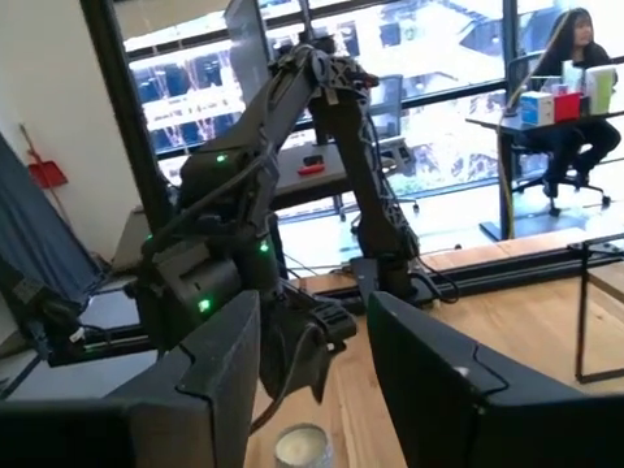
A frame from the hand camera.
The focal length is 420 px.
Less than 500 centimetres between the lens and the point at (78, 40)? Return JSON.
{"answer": true}
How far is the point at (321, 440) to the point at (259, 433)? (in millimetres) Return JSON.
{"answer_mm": 105}
